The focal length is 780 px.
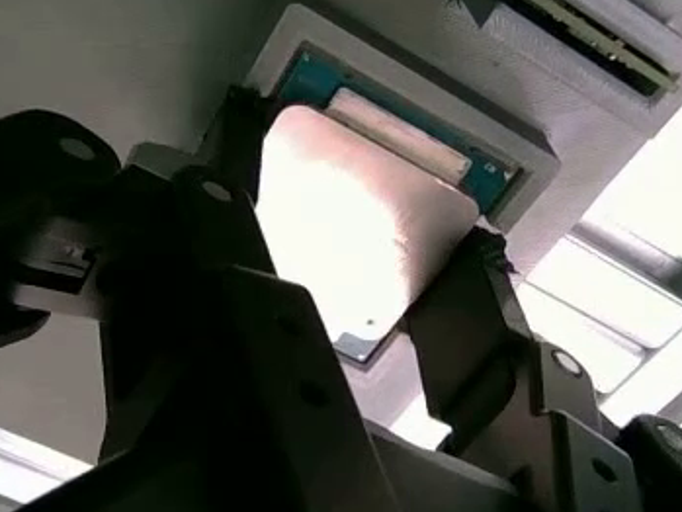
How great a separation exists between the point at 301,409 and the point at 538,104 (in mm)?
94

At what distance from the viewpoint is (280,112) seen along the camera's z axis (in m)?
0.13

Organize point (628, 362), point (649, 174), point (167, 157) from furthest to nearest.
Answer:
point (628, 362), point (649, 174), point (167, 157)

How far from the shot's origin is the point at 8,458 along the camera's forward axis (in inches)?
8.31

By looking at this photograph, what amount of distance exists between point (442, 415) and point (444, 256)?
31 millimetres

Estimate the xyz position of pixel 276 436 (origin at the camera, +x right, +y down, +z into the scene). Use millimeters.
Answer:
(-6, 17, 71)

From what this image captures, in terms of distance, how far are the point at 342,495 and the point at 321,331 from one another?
0.03m

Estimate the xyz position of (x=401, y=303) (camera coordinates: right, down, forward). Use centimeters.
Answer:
(1.2, 0.9, 15.4)

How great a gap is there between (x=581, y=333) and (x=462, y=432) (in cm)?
7.7

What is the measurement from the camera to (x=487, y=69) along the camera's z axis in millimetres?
145

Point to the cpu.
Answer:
[360, 227]

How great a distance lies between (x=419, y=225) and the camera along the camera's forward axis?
14.4 cm

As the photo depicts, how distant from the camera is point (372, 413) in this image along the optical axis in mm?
192

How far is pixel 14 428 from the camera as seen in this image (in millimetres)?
196

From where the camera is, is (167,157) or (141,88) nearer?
(167,157)

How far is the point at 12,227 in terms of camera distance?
9.0 centimetres

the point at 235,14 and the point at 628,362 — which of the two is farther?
the point at 628,362

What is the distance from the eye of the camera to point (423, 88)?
13.6cm
